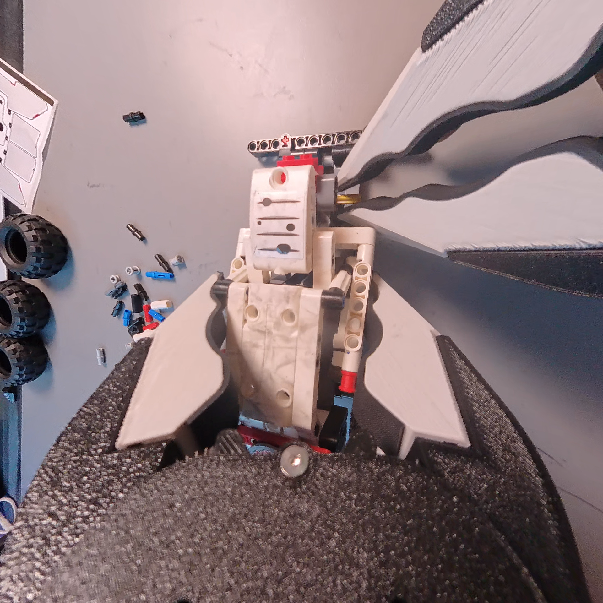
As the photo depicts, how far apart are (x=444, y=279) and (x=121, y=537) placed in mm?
171

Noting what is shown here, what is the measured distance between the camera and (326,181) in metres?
0.111

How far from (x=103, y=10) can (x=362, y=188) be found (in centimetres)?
22.8

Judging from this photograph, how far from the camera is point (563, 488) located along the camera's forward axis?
0.157m

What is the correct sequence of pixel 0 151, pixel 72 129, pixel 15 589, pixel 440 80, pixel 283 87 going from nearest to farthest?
pixel 15 589 → pixel 440 80 → pixel 283 87 → pixel 72 129 → pixel 0 151

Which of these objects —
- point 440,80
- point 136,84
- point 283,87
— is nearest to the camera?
point 440,80

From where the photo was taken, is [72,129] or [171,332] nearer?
[171,332]

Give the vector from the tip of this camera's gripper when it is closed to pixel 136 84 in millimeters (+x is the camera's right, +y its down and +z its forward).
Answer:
(-121, -145, 32)

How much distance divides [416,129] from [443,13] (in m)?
0.026

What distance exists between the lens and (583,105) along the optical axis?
123 mm

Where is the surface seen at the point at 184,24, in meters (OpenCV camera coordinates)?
(-0.078, -0.184, 0.167)

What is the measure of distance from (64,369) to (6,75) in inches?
10.45

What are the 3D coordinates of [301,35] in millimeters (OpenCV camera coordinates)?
(0, -158, 150)

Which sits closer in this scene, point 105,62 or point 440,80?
point 440,80

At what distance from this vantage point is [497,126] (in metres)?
0.133

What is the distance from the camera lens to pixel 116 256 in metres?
0.221

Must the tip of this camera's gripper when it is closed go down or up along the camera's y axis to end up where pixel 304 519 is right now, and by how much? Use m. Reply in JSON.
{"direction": "down", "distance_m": 0.053}

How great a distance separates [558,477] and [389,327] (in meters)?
0.171

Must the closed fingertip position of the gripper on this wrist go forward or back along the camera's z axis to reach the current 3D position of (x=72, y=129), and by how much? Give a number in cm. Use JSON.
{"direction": "forward", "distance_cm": 5.5}

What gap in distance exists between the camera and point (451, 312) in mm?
156

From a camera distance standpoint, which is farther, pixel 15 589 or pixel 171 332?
pixel 171 332

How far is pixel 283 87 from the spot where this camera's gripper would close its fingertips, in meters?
0.121

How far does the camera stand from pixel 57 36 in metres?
0.195

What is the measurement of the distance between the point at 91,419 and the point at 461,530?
0.083m

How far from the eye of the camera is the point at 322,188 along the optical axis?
11.1cm

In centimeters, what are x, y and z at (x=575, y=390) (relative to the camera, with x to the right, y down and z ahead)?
(15.8, 5.1, 14.6)

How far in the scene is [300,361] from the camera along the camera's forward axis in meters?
0.097
